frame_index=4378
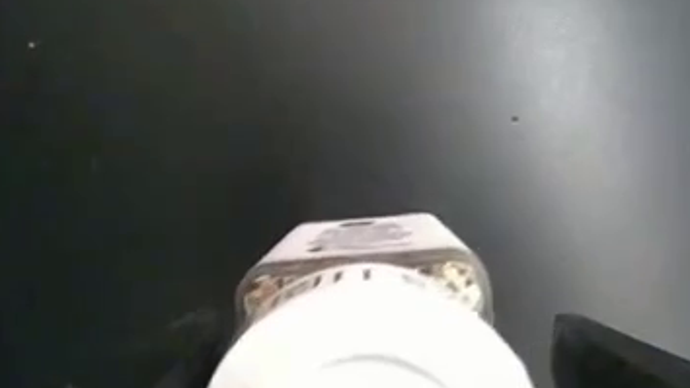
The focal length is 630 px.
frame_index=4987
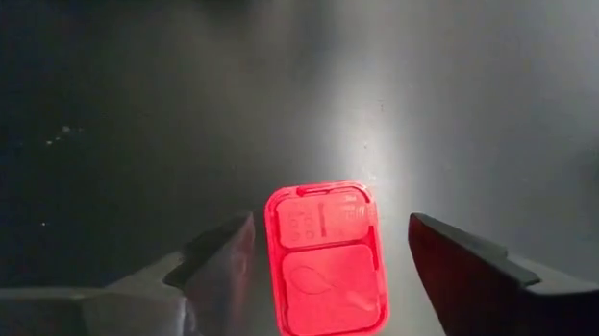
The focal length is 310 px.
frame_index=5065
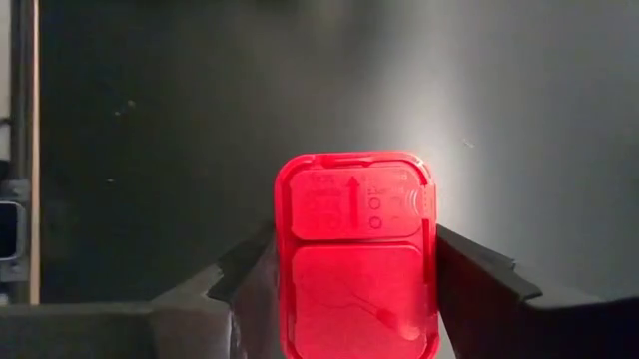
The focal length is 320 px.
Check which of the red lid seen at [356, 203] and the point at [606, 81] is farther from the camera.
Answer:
The point at [606, 81].
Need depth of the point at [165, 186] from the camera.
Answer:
24.2 cm from the camera.
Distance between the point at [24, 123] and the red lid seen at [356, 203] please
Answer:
Roughly 30.8 cm.
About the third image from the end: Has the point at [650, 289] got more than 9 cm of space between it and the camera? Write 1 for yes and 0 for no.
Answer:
1
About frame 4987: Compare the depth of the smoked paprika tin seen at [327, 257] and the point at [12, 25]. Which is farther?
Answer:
the point at [12, 25]
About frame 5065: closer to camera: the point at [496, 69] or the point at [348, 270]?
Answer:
It's the point at [348, 270].
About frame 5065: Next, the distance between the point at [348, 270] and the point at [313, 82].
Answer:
Roughly 18.4 cm in a straight line.
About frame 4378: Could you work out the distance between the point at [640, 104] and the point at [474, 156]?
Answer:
Estimated: 4.6 cm.
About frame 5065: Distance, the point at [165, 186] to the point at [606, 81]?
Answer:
Approximately 32.5 cm.
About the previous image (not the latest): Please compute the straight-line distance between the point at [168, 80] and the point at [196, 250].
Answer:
Around 18.1 cm.
